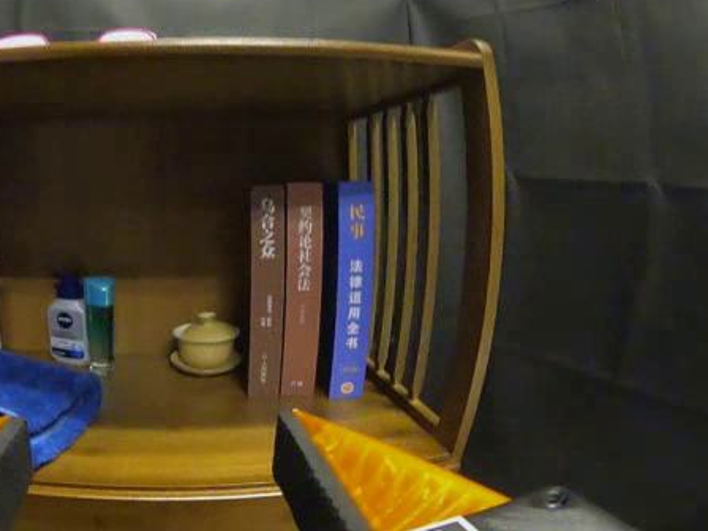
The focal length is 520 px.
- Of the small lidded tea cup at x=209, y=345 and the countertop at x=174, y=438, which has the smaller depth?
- The countertop
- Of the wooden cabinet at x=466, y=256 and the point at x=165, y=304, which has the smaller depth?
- The wooden cabinet at x=466, y=256
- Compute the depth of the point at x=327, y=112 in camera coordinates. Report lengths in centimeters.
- About 62.9 centimeters
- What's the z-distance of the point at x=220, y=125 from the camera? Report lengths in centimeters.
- About 64.9 centimeters
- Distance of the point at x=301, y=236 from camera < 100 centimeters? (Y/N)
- Y
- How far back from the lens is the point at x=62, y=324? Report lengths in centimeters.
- About 57.3 centimeters
